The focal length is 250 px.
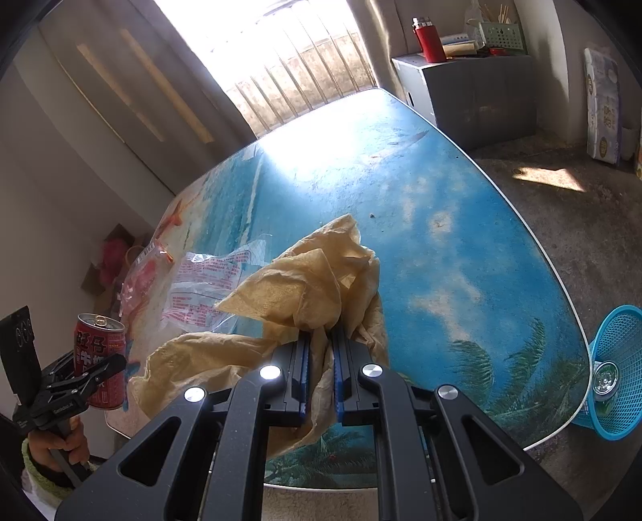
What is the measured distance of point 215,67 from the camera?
142.3 centimetres

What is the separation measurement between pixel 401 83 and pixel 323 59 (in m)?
1.04

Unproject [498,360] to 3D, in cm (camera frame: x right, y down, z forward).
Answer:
(10.2, 5.4, 10.6)

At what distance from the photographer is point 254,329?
0.651 ft

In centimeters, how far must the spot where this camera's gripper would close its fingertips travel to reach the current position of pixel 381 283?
6.5

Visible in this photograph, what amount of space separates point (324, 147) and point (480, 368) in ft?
1.06

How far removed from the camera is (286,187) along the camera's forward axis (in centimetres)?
30.3

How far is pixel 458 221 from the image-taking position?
16.7cm

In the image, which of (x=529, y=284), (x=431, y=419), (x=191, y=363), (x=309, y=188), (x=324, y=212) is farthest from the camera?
(x=309, y=188)

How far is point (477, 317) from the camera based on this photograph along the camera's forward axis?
0.13 m

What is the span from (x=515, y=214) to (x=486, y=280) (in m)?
0.07

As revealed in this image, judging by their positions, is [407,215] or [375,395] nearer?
[375,395]

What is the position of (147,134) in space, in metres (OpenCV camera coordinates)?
(-0.886, -0.680, 0.927)

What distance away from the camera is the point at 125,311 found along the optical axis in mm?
344

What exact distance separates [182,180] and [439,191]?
134.7 centimetres

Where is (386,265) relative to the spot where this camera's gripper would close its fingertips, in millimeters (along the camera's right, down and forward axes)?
(49, -37, 48)

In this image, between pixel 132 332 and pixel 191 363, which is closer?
pixel 191 363

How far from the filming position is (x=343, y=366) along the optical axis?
82 millimetres

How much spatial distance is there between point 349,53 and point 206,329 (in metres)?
2.14

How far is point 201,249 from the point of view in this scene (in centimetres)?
31.9

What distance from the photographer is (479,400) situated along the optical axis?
9.9cm

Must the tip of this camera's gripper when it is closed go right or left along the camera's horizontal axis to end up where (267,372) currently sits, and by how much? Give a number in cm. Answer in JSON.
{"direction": "left", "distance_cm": 1.8}

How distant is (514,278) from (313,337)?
5.27 inches

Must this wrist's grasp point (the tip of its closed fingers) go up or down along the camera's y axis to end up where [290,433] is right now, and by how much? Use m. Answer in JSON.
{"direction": "down", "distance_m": 0.032}

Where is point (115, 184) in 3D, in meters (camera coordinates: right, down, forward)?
(-0.979, -0.389, 0.847)

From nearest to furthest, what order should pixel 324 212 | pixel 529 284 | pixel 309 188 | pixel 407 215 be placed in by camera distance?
1. pixel 529 284
2. pixel 407 215
3. pixel 324 212
4. pixel 309 188

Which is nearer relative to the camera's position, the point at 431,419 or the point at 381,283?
the point at 431,419
